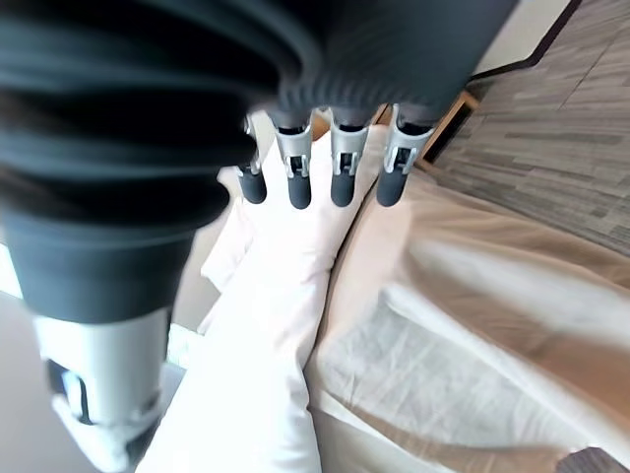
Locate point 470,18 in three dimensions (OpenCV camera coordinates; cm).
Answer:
(3.4, -4.6, 6.1)

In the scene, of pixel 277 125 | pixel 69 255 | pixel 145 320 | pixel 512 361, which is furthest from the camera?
pixel 512 361

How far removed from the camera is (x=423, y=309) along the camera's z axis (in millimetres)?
261

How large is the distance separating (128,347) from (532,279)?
29.0cm

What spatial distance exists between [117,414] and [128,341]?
34 mm

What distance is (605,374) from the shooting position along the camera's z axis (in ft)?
0.81

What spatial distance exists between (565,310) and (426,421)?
0.16 metres

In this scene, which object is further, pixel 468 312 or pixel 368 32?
pixel 468 312

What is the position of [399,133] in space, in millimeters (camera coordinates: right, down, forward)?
(36, -43, 113)

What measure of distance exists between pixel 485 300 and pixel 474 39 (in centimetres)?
24.8

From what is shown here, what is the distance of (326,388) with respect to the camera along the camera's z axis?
0.30m

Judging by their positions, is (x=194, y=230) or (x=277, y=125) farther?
(x=277, y=125)

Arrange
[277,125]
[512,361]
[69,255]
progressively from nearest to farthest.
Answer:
[69,255] < [277,125] < [512,361]

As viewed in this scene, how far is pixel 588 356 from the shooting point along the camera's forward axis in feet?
0.82

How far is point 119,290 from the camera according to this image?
0.07m

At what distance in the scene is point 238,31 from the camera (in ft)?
0.17

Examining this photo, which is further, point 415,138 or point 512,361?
point 512,361

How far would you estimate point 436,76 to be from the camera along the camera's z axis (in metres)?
0.08

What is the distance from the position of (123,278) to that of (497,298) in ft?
0.93

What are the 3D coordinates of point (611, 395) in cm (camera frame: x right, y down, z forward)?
(25.3, 11.7, 24.8)

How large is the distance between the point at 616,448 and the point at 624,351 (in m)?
0.08

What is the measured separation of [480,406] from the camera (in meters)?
0.29

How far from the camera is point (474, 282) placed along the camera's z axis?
26.9 cm
